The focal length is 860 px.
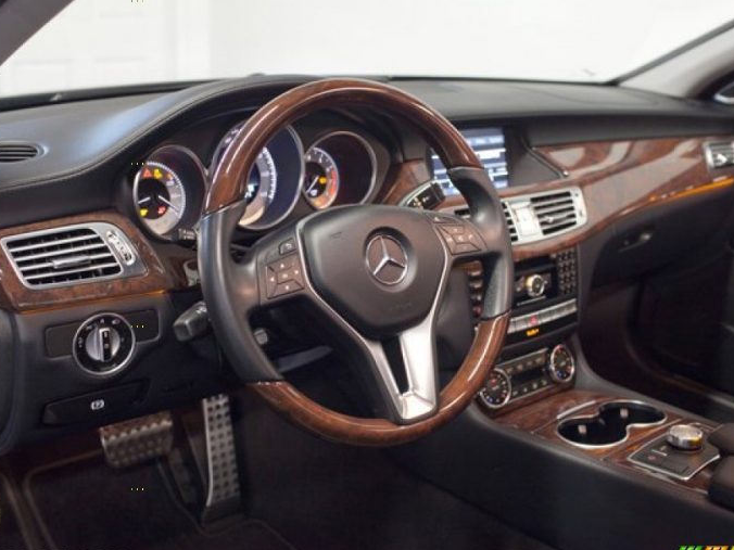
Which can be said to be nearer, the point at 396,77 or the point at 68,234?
the point at 68,234

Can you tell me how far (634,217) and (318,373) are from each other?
943mm

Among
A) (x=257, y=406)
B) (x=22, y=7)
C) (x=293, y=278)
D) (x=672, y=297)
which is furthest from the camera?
(x=672, y=297)

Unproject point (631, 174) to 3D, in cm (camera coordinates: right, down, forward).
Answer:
(63, -24, 207)

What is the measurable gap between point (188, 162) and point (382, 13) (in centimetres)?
291

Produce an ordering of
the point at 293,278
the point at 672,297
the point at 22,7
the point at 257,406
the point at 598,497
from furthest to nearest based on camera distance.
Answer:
the point at 672,297, the point at 257,406, the point at 598,497, the point at 293,278, the point at 22,7

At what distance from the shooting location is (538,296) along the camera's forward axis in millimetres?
1852

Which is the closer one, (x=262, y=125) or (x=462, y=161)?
(x=262, y=125)

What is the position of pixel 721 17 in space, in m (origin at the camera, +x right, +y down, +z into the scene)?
(1.01, -0.73, 2.46)

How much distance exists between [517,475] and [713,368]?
3.20 ft

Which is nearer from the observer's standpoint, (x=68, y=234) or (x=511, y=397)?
(x=68, y=234)

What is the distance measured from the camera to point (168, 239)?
4.42 ft

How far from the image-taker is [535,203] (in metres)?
1.83

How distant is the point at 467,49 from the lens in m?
3.74

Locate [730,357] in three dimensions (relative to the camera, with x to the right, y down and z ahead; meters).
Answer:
(0.98, 0.22, 2.35)

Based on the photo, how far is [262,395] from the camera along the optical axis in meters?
1.12

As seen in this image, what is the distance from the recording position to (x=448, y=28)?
12.5ft

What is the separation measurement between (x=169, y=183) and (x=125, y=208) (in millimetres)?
105

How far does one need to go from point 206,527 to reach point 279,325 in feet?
2.76

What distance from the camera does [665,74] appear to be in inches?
99.0

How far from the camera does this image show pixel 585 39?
3.18m

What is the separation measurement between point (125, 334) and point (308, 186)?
0.43m

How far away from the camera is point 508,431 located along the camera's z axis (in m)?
1.69
